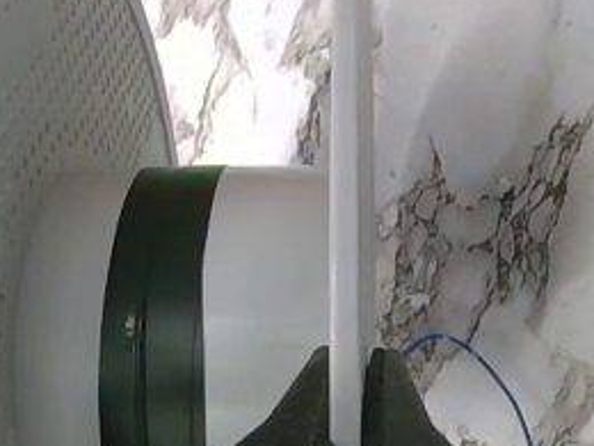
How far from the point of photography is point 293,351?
157 mm

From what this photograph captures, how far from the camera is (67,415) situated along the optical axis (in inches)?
6.42

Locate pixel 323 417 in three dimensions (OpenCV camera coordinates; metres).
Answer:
(0.003, 0.023, 0.108)

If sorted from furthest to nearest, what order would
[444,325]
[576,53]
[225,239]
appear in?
[444,325], [576,53], [225,239]

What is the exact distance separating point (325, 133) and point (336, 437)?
9.55 inches

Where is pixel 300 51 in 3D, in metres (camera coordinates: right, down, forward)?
(0.002, -0.064, 0.339)

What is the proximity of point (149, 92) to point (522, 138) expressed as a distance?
4.92 inches

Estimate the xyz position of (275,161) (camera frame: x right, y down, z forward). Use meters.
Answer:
(-0.008, -0.024, 0.356)

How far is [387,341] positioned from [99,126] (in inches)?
6.69

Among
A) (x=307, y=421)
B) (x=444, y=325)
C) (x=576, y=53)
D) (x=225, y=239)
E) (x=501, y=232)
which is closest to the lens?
(x=307, y=421)

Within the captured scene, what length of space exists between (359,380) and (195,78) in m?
0.281

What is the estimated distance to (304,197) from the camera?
6.65 inches

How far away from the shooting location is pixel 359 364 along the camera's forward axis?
110 millimetres

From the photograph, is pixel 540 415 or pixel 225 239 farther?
pixel 540 415

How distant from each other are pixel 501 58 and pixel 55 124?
0.161m

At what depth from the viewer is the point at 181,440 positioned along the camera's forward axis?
162 mm

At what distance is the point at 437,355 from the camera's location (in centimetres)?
32.2

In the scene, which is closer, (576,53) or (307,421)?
(307,421)

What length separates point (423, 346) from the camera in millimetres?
325

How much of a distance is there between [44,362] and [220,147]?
0.719 feet

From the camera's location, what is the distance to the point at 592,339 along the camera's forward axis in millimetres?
282

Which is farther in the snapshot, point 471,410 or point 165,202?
point 471,410

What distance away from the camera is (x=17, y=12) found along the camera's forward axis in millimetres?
160
